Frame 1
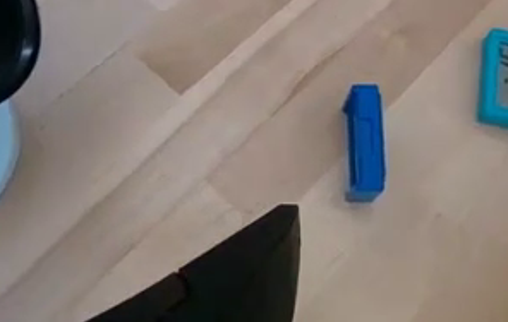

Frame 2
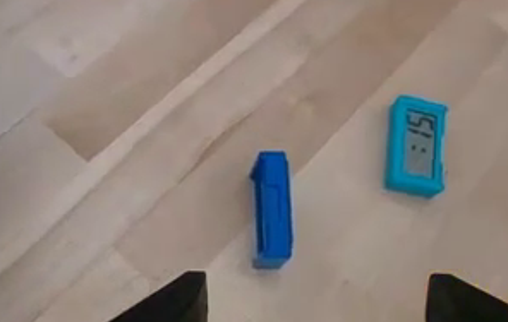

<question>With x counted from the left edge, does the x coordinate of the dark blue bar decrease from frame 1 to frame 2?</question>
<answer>Yes</answer>
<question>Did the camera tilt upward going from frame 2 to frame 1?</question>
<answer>No</answer>
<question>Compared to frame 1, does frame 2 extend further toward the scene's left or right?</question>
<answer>Right</answer>
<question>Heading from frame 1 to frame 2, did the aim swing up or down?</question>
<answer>Up</answer>
